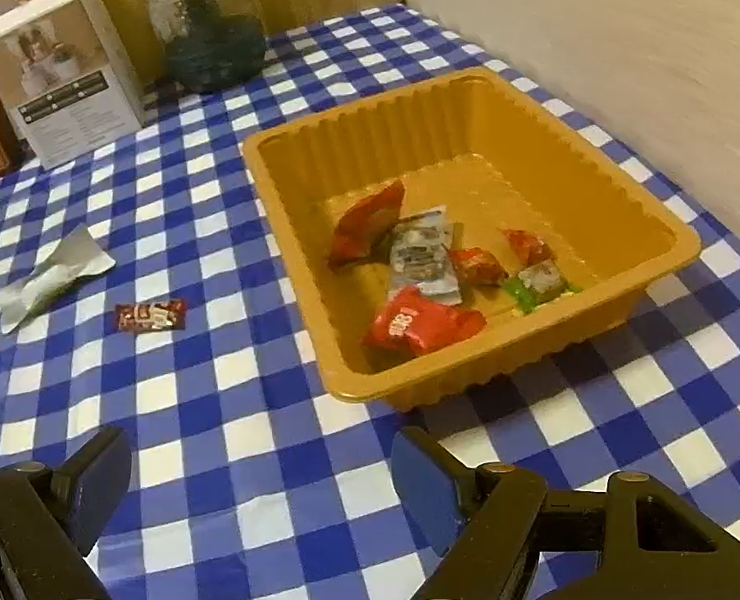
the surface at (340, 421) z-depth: 13 inches
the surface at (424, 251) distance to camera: 15 inches
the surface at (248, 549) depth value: 11 inches
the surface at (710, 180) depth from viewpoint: 16 inches
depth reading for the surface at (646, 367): 13 inches
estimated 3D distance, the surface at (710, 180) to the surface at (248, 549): 15 inches
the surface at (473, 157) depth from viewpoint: 20 inches
